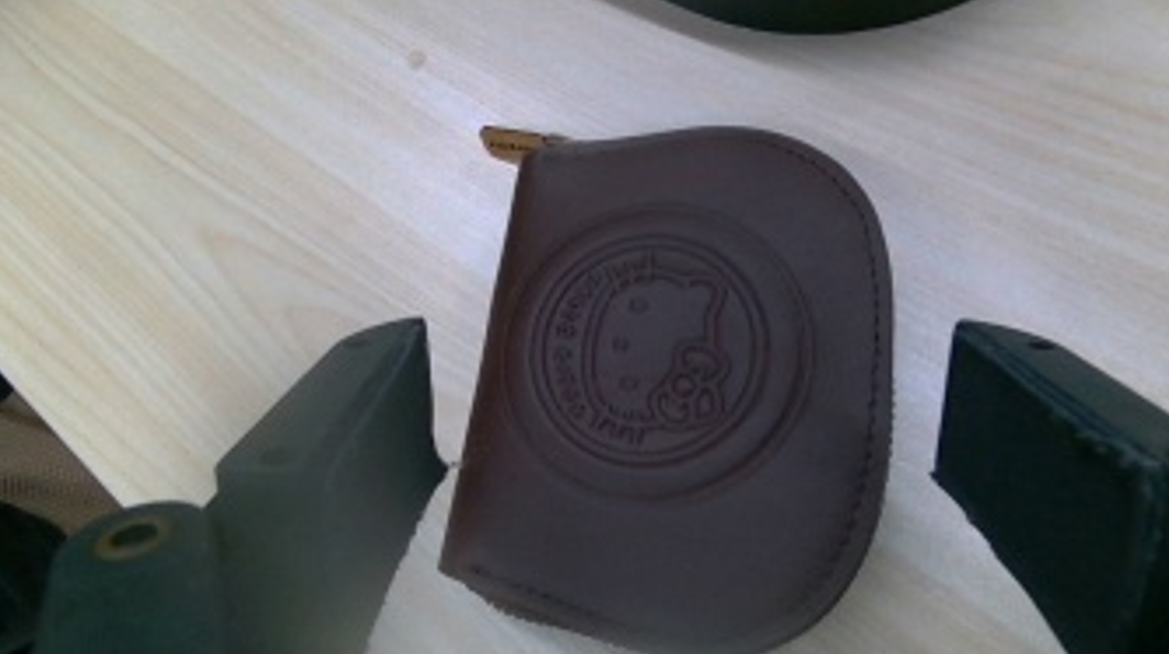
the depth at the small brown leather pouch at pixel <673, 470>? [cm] about 14.6 cm
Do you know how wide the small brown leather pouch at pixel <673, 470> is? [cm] about 8.3 cm
